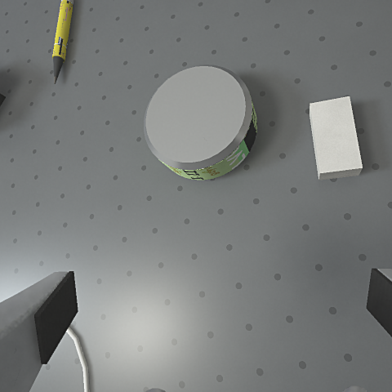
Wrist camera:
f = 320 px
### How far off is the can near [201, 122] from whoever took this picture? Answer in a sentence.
The range from the camera to the can near [201, 122] is 9 inches.

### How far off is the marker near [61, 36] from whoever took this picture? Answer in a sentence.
The range from the camera to the marker near [61, 36] is 13 inches.

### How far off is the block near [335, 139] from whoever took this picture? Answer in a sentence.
The range from the camera to the block near [335, 139] is 9 inches.

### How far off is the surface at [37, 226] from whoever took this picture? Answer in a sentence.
The range from the camera to the surface at [37, 226] is 12 inches.

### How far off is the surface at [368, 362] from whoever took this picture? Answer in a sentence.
The range from the camera to the surface at [368, 362] is 8 inches.

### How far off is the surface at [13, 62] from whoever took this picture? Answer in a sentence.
The range from the camera to the surface at [13, 62] is 14 inches.

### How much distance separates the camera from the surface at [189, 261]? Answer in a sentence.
The z-distance from the camera to the surface at [189, 261] is 10 inches.

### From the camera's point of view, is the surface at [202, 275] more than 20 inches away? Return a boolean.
false

